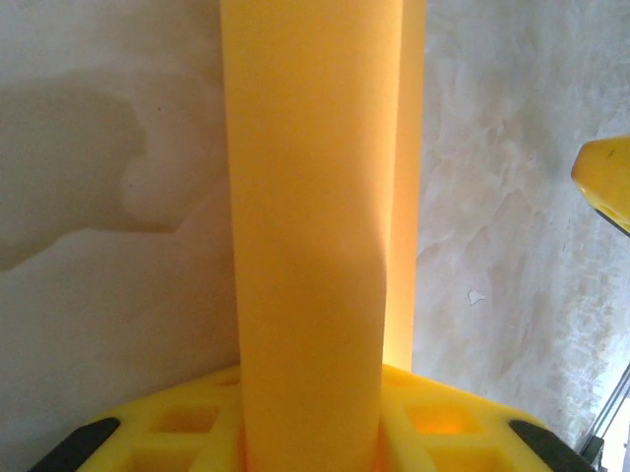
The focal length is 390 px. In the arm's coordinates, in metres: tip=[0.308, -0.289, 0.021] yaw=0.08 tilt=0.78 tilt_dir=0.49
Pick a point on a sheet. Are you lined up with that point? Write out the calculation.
Sheet: at (310, 247)
Spot straight below the gripper: (287, 366)
Gap right in the picture ~ -0.022 m (measured in the arm's xy plane; from this camera angle, the point appears right of the landing spot)
Gap up in the picture ~ 0.039 m
Picture right, in the arm's axes = (cos(yaw), sin(yaw)) = (cos(0.08), sin(0.08)) = (0.997, 0.080)
Picture up, in the arm's axes = (-sin(yaw), cos(yaw)) = (-0.080, 0.997)
Move = gap right * picture right + gap up * picture up = -0.022 * (0.997, 0.080) + 0.039 * (-0.080, 0.997) = (-0.025, 0.037) m
Target = tip + move = (0.308, -0.289) + (-0.025, 0.037) = (0.283, -0.252) m
Distance to move = sqrt((-0.025)**2 + 0.037**2) = 0.045 m
Lined up (within 0.02 m)? 0.045 >= 0.02, so no
